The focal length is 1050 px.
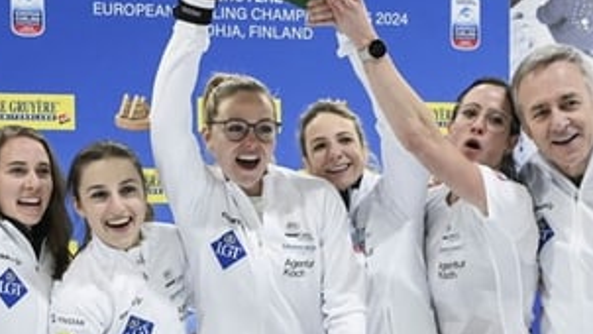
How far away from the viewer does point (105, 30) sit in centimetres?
626

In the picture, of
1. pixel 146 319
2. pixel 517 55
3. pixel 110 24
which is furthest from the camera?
pixel 517 55

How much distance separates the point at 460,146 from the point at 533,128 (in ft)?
1.03

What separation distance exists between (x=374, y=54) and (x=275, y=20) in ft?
11.7

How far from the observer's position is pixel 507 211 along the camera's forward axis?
125 inches

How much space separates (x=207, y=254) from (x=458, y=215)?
0.81 m

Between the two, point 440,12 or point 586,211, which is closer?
point 586,211

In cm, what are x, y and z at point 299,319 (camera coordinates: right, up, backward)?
(1, -44, -306)

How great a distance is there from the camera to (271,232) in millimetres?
3120

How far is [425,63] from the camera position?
22.1ft

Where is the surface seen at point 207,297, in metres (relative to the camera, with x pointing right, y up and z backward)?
(-0.26, -0.38, -3.04)

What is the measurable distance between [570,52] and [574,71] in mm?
74

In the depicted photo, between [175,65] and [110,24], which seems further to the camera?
[110,24]

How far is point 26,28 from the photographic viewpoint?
20.2 ft

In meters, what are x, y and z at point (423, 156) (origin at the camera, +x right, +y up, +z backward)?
(0.37, 0.03, -3.10)

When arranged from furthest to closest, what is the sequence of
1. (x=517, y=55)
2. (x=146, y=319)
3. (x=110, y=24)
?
(x=517, y=55), (x=110, y=24), (x=146, y=319)

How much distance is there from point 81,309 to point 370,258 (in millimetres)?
954

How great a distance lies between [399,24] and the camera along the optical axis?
6.70 meters

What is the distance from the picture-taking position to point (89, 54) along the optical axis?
6.24 meters

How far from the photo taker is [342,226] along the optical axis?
321 centimetres

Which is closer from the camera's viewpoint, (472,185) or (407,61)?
(472,185)

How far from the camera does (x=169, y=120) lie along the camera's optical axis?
9.99ft

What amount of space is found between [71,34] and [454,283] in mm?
3642
